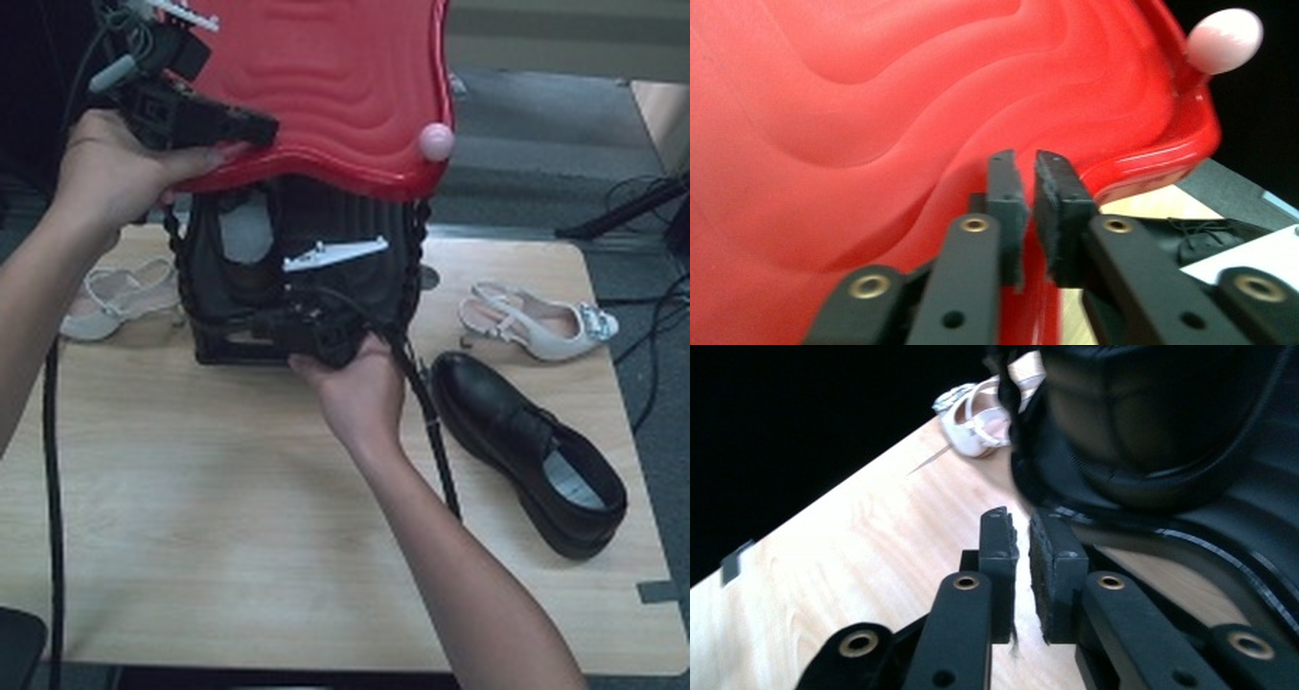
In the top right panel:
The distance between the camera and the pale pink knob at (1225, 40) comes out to 15.4 cm.
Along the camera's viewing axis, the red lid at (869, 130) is 10.2 cm out.
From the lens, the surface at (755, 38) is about 9.2 cm away.
